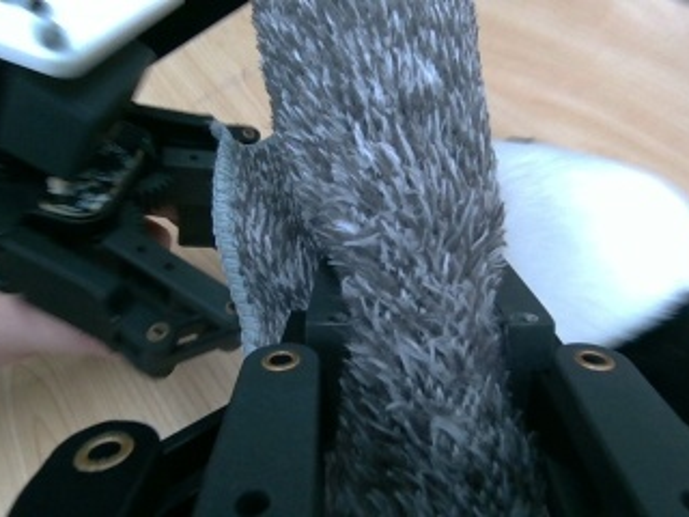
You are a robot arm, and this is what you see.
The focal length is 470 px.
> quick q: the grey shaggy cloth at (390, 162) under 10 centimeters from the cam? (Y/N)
Y
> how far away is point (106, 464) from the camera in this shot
5.7 centimeters
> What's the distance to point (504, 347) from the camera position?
7.5 centimeters
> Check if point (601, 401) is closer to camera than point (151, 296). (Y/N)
Y
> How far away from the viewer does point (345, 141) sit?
8.2 centimeters
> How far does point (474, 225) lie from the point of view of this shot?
8.0 centimeters
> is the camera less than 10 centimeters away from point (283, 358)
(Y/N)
Y
